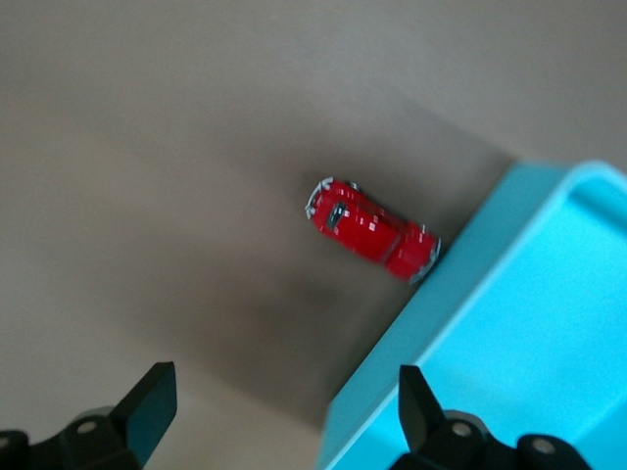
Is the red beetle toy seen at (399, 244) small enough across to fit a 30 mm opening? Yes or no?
no
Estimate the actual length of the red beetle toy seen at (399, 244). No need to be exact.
113 mm
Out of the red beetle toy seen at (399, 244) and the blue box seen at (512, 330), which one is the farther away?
the blue box
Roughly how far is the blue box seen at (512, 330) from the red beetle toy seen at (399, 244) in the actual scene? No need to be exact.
149 mm
